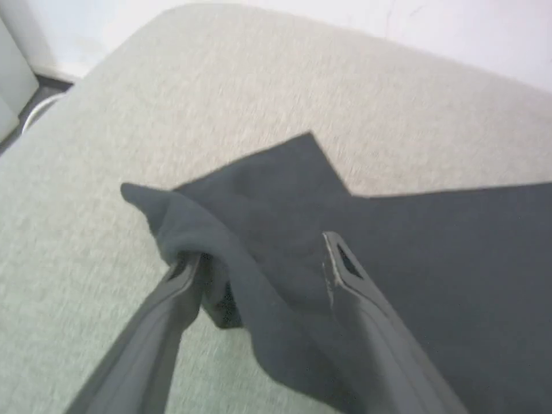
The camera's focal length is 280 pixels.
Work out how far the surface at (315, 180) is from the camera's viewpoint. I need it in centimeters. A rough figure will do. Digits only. 19
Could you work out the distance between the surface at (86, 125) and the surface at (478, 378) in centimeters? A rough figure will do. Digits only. 29
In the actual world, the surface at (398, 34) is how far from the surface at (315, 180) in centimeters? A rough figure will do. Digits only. 42
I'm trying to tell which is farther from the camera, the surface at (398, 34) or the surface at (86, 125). surface at (398, 34)
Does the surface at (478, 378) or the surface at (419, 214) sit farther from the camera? surface at (419, 214)
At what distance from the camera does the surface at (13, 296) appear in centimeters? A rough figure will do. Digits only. 14
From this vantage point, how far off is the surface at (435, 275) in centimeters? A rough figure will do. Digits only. 15
